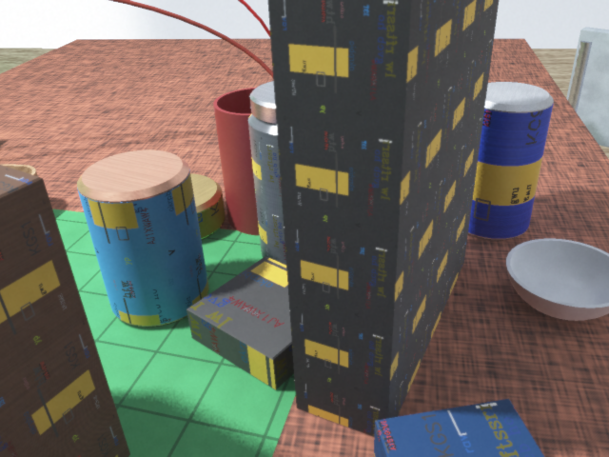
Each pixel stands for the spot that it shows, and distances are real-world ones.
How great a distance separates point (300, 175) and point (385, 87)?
0.192 ft

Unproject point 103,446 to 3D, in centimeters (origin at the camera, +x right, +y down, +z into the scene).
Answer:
(-10.5, 11.3, 29.0)

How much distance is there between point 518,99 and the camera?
42.8 centimetres

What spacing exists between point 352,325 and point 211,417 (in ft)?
0.377

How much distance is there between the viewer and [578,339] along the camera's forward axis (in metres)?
0.375

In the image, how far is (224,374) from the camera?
0.360 metres

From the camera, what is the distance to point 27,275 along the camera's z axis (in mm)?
226

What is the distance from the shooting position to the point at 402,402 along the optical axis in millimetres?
332

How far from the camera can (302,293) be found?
0.284m

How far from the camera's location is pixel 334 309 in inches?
11.00

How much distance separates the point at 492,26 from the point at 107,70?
830mm

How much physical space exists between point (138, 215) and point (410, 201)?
184 mm

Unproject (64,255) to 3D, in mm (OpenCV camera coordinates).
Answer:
(-103, 12, 239)

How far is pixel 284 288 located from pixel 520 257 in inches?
7.19

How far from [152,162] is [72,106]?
21.30 inches

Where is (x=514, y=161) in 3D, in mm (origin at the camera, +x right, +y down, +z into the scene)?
(166, -53, 438)

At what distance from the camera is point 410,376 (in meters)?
0.338

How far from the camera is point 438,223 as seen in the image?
31.8 centimetres
